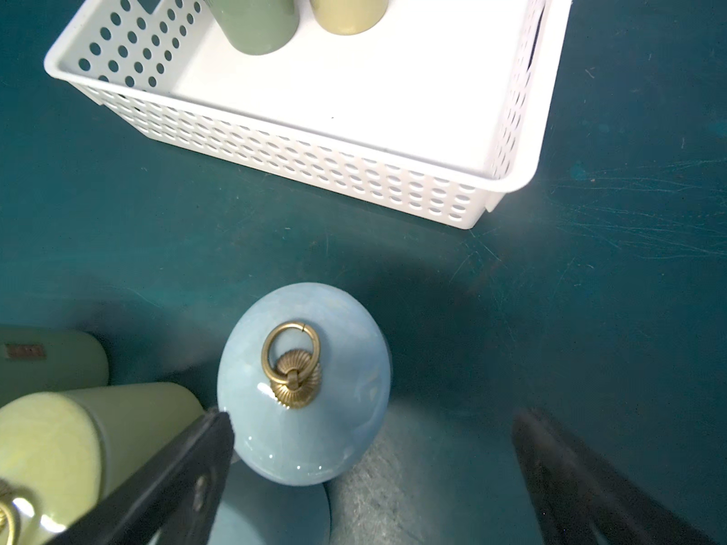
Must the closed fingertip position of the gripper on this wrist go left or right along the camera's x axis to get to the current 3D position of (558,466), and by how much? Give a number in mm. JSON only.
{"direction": "right", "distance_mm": 47}

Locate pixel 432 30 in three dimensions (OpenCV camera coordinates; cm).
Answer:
(6.8, -22.4, 29.3)

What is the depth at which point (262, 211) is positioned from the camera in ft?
0.867

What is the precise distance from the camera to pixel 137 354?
0.243 meters

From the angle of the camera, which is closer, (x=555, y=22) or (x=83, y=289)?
(x=555, y=22)

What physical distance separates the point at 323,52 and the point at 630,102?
0.928ft

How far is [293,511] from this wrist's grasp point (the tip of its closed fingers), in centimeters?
9.7

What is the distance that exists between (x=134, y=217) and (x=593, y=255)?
383 millimetres

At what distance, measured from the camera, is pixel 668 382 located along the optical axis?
204mm

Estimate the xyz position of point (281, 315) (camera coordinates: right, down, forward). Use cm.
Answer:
(-3.9, 1.9, 14.7)

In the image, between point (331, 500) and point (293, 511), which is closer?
point (293, 511)

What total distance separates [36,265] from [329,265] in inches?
10.26

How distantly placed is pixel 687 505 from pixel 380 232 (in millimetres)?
251

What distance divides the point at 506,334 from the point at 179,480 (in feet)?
0.679

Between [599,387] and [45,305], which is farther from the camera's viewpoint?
[45,305]

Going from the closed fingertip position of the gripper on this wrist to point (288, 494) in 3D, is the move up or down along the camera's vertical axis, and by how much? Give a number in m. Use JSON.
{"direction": "down", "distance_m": 0.060}

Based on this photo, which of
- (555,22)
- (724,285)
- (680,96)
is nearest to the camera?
(555,22)

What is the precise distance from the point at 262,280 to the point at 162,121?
139mm

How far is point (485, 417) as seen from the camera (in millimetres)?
210

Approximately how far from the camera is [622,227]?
230 millimetres

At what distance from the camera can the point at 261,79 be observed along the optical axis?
11.78 inches

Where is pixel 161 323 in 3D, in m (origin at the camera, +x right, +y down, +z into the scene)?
(-0.161, 0.037, 0.248)

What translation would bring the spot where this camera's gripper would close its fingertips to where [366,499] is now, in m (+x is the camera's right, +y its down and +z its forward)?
(0.001, 0.091, 0.108)

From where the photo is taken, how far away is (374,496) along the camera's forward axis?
20.5cm

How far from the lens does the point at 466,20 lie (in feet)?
0.957

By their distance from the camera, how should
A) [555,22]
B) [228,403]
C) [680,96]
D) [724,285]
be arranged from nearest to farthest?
[228,403] → [555,22] → [724,285] → [680,96]

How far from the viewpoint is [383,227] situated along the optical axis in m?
0.250
